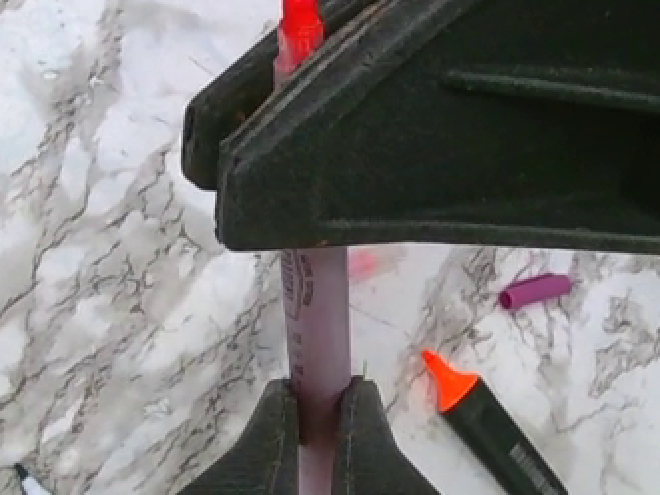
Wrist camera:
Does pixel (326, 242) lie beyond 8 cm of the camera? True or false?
true
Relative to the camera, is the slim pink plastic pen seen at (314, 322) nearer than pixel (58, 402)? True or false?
true
